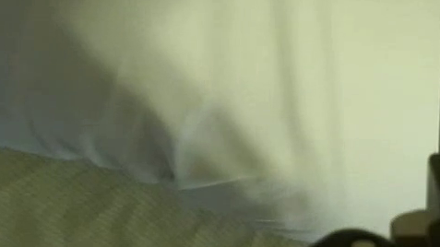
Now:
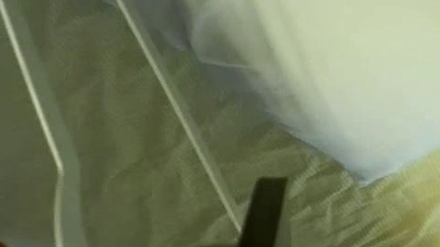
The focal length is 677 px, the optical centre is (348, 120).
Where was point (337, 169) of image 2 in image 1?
out of view
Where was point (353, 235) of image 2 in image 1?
out of view
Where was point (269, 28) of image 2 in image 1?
[262, 125]
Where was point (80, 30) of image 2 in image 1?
[12, 201]
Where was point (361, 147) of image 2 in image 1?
[374, 228]
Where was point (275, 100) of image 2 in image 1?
[278, 206]
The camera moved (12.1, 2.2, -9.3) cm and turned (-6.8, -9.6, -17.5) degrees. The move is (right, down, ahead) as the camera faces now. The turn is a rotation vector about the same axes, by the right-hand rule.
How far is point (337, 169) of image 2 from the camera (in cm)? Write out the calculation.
In image 1: out of view, so can't triangulate
Depth by eye ≈ 116.7 cm
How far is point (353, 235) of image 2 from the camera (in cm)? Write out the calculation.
In image 1: out of view, so can't triangulate
Depth by eye ≈ 128.6 cm
